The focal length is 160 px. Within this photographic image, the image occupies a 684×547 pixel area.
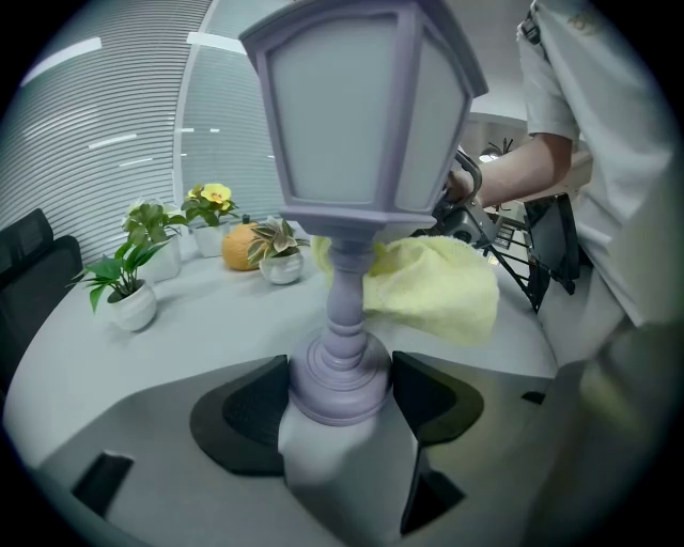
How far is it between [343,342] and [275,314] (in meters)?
0.103

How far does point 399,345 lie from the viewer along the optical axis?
0.134m

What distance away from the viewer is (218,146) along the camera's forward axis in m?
0.480

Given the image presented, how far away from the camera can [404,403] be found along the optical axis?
0.076 m

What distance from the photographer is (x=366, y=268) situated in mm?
62

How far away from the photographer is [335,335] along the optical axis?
8.8 cm

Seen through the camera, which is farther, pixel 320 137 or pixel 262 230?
pixel 262 230

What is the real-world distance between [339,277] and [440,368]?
6.4 centimetres

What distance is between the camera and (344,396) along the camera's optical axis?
0.076 metres

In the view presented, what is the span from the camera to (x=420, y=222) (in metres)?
0.043

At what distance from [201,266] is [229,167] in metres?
0.600

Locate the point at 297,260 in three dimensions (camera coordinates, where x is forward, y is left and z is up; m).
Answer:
(0.207, 0.058, 0.019)

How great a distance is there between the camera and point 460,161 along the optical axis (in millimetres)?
106

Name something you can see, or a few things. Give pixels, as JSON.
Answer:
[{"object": "cloth", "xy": [438, 288]}]

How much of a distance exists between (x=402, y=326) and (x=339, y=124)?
0.167 m

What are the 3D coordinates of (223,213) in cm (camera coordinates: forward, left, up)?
(27.6, 24.3, 12.7)

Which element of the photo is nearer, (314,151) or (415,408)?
(314,151)

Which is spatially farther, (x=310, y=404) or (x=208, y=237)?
(x=208, y=237)
